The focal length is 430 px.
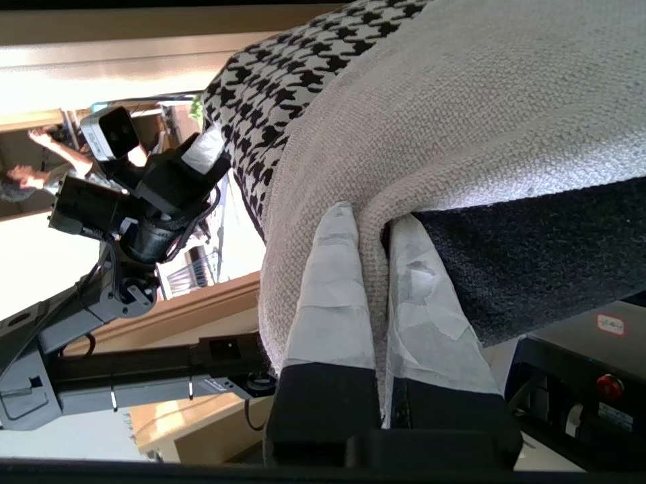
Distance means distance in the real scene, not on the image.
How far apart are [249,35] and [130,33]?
0.615 feet

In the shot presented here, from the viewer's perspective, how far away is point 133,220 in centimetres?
50.4

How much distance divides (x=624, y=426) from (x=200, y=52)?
83.6 centimetres

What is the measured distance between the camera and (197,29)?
69.4cm

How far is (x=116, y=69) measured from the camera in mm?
755

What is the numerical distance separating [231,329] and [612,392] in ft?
3.978

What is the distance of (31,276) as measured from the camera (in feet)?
11.050

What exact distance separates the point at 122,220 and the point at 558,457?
0.575 meters

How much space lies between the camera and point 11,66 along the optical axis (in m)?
0.643

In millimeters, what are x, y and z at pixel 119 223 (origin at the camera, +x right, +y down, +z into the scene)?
(-238, -22, 509)

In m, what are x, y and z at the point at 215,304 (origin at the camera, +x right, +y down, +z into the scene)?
(-0.373, 0.217, 1.514)

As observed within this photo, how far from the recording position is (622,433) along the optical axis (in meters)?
0.490

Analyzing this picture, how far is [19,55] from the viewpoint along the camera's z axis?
61.9 centimetres

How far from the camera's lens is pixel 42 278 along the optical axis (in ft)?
11.146

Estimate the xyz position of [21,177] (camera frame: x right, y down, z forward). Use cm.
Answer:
(-205.5, -43.8, 295.3)

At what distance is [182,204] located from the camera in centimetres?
47.0

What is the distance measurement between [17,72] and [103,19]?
0.161 meters
